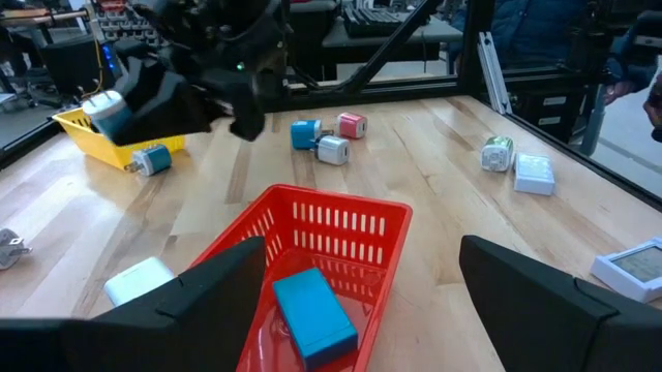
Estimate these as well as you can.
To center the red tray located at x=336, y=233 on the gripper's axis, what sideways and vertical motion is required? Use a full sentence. The alignment correction needed for the red tray located at x=336, y=233 in the gripper's frame is 0.9 centimetres to the left and 6.6 centimetres down.
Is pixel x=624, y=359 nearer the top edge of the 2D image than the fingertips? No.
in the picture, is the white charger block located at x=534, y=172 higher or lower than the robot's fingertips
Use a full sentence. The white charger block located at x=534, y=172 is higher in the picture.
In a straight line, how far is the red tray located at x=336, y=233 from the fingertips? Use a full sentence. The straight-line distance between the gripper tips and the red tray is 15.2 centimetres.
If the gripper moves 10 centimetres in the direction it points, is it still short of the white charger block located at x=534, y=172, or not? yes
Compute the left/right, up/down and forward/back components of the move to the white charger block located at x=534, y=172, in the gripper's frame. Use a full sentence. The hand-frame displacement from the fingertips to the white charger block located at x=534, y=172 is 19.6 centimetres to the right, 4.5 centimetres down and 23.3 centimetres forward.
